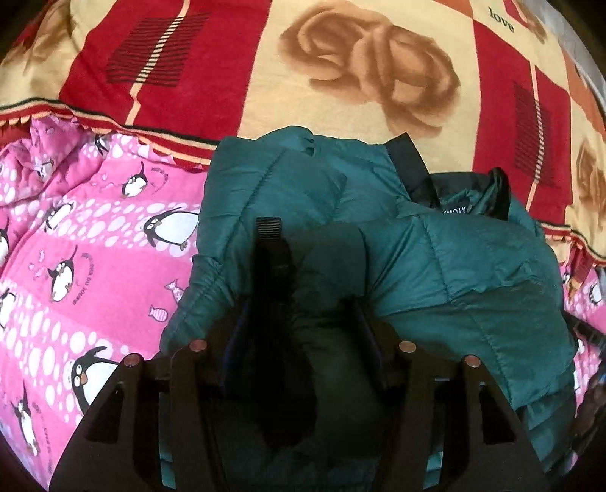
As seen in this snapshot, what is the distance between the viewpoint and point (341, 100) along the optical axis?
0.662 feet

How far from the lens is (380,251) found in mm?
122

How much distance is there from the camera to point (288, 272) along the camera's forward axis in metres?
0.10

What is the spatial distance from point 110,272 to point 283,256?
0.14 meters

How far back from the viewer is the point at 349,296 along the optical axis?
110mm

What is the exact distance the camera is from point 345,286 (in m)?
0.11

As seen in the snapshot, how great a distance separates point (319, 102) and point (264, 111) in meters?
0.06

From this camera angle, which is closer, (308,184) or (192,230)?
(308,184)

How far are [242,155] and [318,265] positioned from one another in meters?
0.10

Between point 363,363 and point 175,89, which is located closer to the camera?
point 363,363

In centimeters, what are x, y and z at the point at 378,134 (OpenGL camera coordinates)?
(8.1, 11.7, -21.1)

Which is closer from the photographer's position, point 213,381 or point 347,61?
point 213,381

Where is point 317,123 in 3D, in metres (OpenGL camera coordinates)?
(0.017, 0.127, -0.213)

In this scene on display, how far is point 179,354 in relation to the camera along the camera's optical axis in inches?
2.62

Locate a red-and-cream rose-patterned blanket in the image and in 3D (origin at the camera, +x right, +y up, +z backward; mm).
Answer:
[341,76], at (43, 179, -192)

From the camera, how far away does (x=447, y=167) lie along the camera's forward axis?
215 millimetres

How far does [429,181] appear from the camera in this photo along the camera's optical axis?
19.9 cm

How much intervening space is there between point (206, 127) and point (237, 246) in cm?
17.4

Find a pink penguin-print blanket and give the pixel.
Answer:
(95,246)
